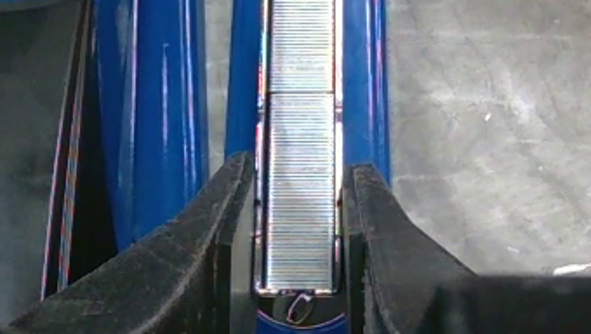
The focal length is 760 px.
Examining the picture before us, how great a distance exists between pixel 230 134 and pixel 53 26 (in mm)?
48

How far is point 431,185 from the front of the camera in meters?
0.166

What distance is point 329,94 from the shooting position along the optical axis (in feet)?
0.455

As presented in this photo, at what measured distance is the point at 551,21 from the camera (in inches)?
6.54

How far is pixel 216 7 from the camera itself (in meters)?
0.179

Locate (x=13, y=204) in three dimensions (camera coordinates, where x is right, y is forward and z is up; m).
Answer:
(-0.040, 0.111, -0.005)

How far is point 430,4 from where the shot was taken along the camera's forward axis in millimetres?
171

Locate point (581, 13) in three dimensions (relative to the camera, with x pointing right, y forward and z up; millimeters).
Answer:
(65, 165, 35)

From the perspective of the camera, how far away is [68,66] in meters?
0.118

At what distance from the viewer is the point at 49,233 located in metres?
0.110

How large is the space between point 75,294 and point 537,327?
0.063m

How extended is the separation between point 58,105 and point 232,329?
0.043 m

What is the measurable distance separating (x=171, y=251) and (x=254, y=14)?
6.9 centimetres

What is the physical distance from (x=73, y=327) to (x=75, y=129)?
0.049 metres

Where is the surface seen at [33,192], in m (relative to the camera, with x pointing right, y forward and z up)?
(-0.038, 0.112, -0.003)

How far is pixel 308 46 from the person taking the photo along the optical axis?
0.141m

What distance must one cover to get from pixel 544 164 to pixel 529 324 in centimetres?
13.6

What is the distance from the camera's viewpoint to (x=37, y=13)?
0.122m
